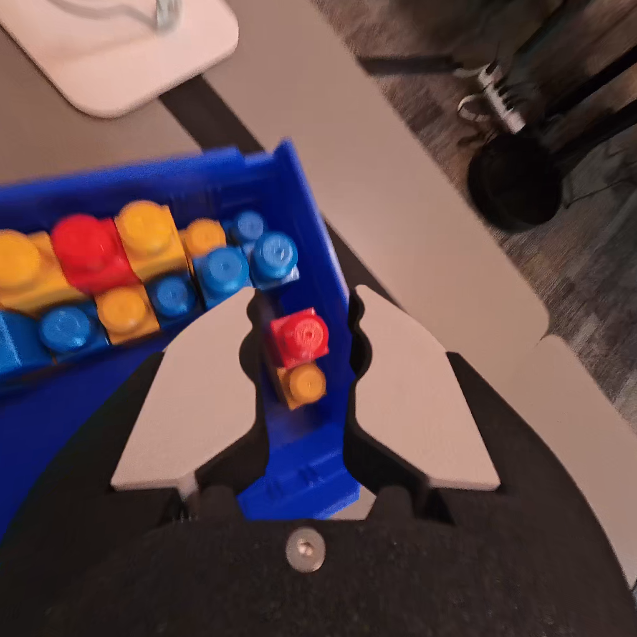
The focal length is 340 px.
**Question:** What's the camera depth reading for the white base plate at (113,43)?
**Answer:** 27.0 cm.

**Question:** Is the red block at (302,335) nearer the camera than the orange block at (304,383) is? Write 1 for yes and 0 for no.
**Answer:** 1

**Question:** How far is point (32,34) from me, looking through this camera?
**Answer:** 25.2 cm.

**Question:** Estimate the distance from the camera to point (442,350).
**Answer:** 9.6 cm.

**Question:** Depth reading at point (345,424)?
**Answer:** 7.7 cm.

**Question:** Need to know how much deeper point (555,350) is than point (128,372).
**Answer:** 15.1 cm.

